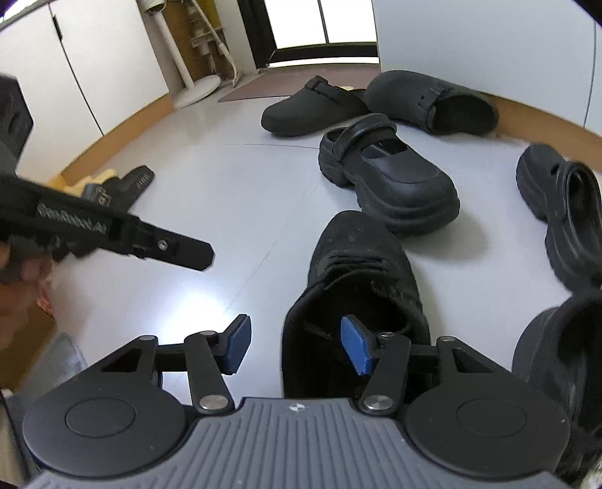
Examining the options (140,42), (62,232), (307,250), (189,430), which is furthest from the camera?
(140,42)

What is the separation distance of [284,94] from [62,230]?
0.861m

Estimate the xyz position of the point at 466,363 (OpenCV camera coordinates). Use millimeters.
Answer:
(53, 34, 72)

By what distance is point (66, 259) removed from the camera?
1.553ft

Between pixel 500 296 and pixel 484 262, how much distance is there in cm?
4.9

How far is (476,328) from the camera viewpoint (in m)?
0.234

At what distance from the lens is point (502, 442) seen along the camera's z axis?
3.6 cm

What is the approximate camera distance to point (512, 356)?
0.667ft

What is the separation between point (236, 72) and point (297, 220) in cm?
104.5

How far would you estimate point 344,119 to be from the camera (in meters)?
0.564

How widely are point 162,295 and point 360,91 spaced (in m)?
0.600

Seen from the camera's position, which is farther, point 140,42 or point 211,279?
point 140,42

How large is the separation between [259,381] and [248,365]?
0.022m

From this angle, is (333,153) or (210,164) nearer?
(333,153)

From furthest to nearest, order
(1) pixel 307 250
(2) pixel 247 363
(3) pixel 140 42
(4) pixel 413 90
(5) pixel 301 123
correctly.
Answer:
(3) pixel 140 42 → (5) pixel 301 123 → (4) pixel 413 90 → (1) pixel 307 250 → (2) pixel 247 363

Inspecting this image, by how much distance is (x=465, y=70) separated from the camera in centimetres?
39.1

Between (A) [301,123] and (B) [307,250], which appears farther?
(A) [301,123]

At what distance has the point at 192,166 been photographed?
0.577m

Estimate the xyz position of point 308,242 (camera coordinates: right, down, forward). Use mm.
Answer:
(14, -17, 355)

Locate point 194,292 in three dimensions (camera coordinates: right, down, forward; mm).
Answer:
(-132, 47, 338)

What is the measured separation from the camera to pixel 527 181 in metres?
0.307

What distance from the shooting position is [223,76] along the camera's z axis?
3.675 ft

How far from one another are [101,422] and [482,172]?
52.7 centimetres
